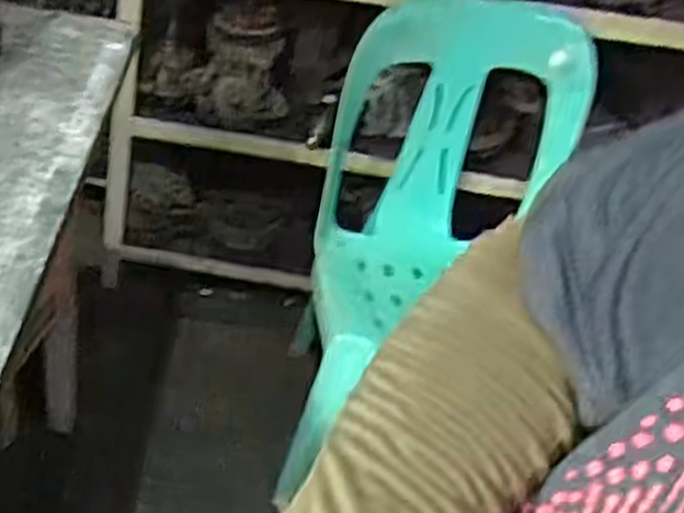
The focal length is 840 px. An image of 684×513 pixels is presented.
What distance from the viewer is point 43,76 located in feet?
3.030

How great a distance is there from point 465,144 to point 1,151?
102.2cm

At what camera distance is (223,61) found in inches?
69.88

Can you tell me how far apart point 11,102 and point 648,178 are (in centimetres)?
72.7

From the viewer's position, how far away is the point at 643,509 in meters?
0.294

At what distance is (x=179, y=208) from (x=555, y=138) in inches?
30.59

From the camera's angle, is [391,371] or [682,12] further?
[682,12]

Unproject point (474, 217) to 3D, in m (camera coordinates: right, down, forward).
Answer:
(0.241, -0.070, 1.839)

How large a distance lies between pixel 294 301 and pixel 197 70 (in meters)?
0.623

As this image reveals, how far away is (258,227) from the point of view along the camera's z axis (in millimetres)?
1961

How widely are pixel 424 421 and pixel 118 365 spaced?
1.798 meters

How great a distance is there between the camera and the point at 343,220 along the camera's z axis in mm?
1968

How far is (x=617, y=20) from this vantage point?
1.540 metres

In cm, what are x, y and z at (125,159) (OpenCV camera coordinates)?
(-46.5, -21.0, 177.9)

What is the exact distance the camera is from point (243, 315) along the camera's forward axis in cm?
208.1

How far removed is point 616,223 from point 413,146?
1.308m

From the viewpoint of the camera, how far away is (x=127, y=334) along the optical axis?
199.6 cm

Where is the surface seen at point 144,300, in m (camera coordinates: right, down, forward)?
(-0.472, 0.102, 1.965)

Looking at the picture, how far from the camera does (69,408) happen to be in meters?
1.470
